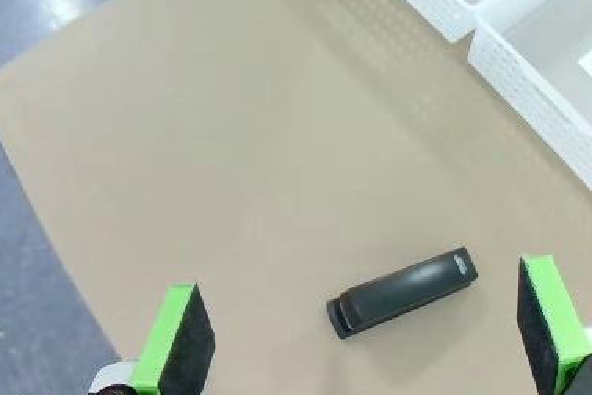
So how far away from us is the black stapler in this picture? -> 41.2 cm
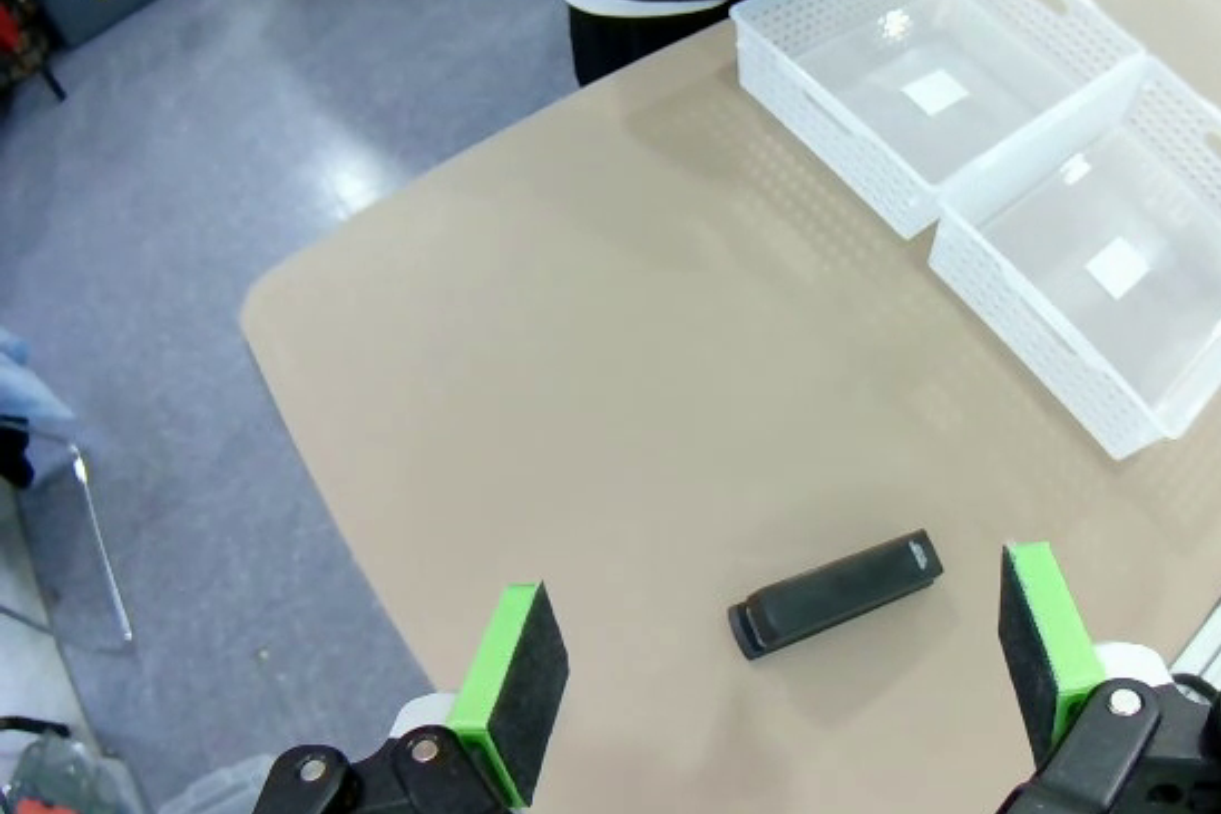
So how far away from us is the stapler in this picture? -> 41.3 cm
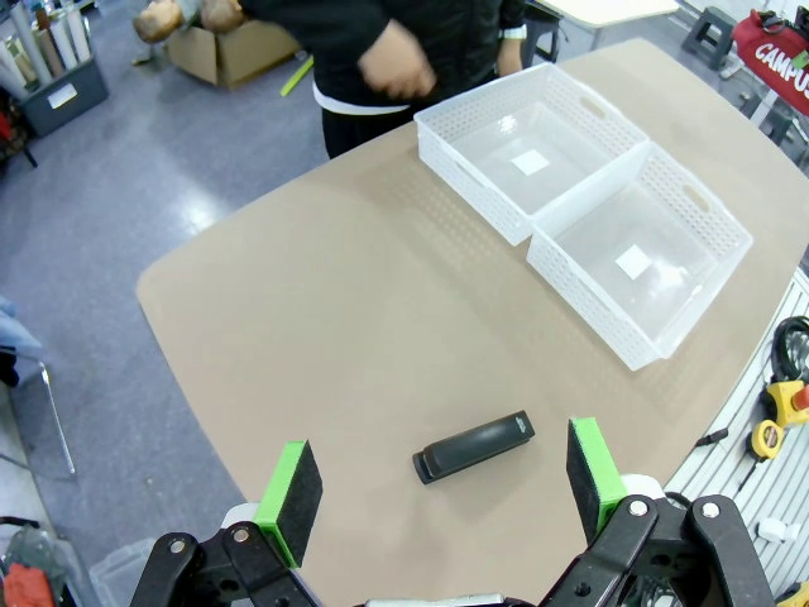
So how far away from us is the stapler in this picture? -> 41.3 cm
